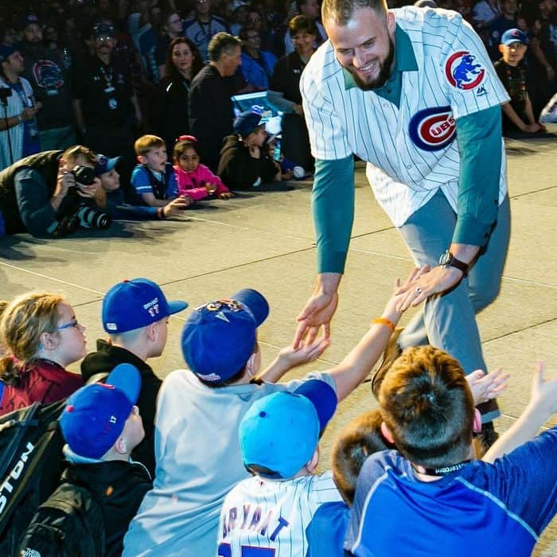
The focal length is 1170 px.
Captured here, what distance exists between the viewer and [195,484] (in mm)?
3105

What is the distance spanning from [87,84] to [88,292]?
4.05m

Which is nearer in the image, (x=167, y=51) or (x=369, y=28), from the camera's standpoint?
(x=369, y=28)

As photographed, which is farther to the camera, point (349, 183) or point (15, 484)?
point (349, 183)

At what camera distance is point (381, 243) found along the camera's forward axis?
8.49m

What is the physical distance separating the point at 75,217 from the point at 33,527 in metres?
6.32

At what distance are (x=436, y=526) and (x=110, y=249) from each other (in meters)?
6.54

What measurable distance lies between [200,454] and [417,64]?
6.21ft

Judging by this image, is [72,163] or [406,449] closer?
[406,449]

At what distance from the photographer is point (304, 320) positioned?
162 inches

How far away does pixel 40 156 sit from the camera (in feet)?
29.7

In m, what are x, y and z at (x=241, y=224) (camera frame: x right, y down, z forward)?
(-0.29, -0.43, 9.33)

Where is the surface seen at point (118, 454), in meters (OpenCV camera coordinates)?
(-0.43, 0.48, 3.19)

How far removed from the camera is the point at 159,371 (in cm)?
614

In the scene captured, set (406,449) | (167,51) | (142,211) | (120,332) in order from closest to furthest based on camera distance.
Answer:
(406,449)
(120,332)
(142,211)
(167,51)

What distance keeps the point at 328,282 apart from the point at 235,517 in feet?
5.48

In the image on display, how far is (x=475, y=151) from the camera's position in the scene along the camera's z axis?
13.9ft

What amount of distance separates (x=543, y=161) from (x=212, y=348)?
27.2ft

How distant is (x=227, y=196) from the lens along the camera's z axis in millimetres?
10254

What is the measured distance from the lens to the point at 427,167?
4.55 m

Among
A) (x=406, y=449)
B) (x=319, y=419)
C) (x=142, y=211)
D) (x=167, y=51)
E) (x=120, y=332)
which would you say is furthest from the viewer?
(x=167, y=51)

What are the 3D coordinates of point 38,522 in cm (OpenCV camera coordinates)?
(-61, 62, 303)

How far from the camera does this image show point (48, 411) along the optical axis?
11.1ft
